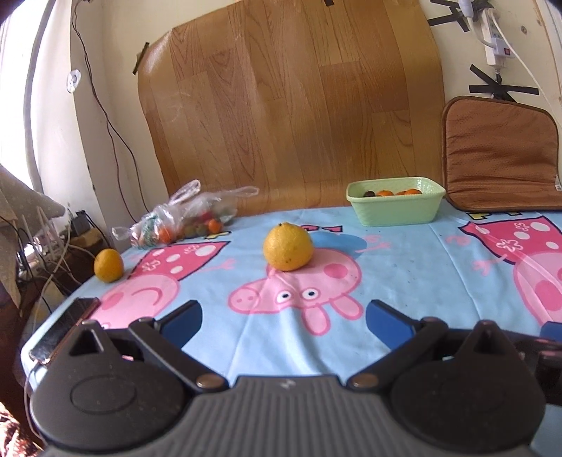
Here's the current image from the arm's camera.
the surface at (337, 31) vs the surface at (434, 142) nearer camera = surface at (337, 31)
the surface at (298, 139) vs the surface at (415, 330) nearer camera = surface at (415, 330)
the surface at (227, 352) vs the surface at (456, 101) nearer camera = surface at (227, 352)
